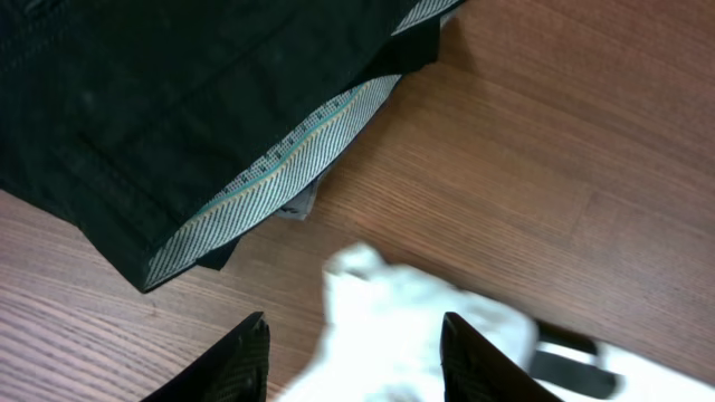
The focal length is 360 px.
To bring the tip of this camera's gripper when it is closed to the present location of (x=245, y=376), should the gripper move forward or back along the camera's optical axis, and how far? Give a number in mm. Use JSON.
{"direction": "back", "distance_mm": 18}

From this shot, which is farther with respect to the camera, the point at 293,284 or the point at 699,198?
the point at 699,198

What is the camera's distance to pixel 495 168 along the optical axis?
0.266m

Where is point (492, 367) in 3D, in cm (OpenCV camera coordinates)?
(2.4, 3.0, 6.5)

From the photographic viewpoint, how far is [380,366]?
0.856ft

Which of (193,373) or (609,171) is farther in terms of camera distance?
(609,171)

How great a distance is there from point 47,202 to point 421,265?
0.694 ft

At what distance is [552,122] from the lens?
26.9 cm

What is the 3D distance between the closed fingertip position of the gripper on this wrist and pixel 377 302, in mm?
168

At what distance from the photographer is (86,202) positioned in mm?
130

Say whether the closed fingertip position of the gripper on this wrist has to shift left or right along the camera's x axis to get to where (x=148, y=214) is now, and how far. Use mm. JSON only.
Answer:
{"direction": "left", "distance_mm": 76}

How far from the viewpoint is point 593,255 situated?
0.277 m

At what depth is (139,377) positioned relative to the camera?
24.3cm

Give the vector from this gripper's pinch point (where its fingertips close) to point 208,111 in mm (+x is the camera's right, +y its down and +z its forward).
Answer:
(-59, -70, 50)

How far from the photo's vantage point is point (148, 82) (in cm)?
13.9

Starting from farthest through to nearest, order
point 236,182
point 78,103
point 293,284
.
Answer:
point 293,284 → point 236,182 → point 78,103

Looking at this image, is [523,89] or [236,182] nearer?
[236,182]

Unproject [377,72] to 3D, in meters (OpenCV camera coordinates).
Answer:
(0.009, -0.066, 0.183)

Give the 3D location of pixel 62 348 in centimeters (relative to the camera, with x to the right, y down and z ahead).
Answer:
(-19.5, 9.7, 23.6)

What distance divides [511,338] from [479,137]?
0.499ft

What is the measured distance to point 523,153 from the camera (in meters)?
0.268

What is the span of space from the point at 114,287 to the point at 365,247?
0.170 meters

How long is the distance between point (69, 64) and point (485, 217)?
0.249 meters

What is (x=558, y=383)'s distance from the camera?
275 millimetres

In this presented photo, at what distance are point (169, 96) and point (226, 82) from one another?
0.022 metres

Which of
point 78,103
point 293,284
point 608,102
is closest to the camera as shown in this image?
point 78,103

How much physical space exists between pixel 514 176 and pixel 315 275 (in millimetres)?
162
